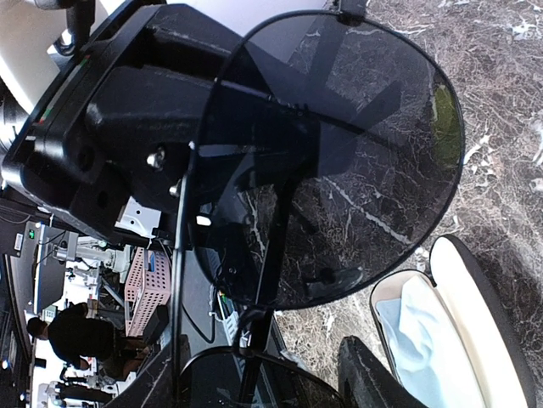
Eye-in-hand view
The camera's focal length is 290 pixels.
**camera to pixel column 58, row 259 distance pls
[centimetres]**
That's 79.2 cm.

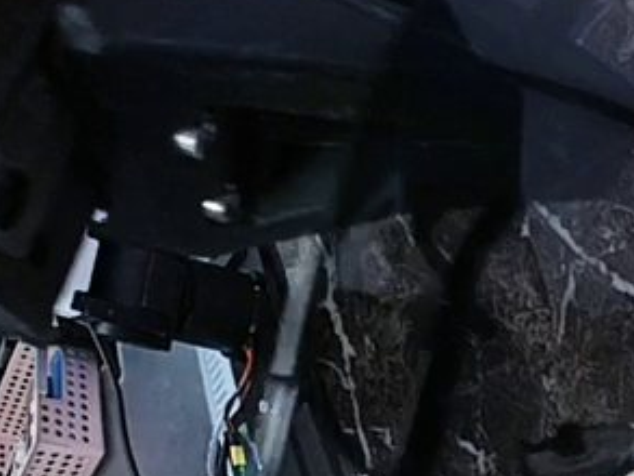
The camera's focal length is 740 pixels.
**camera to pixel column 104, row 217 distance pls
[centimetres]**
That's 12.8 cm.

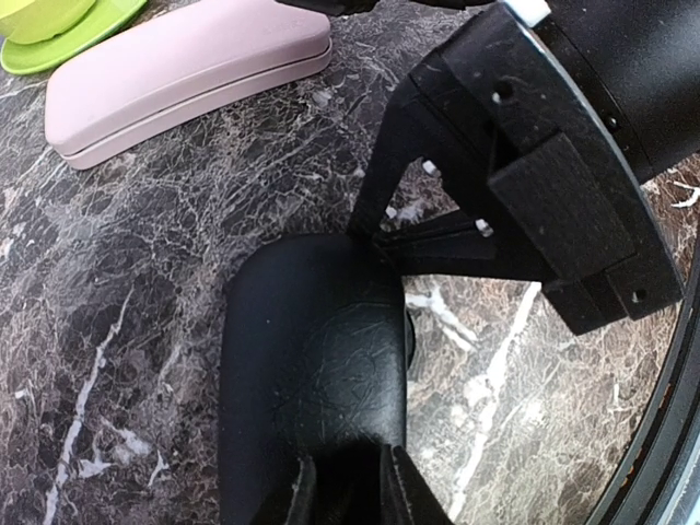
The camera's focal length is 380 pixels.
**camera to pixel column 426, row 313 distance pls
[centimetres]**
That's 15.7 cm.

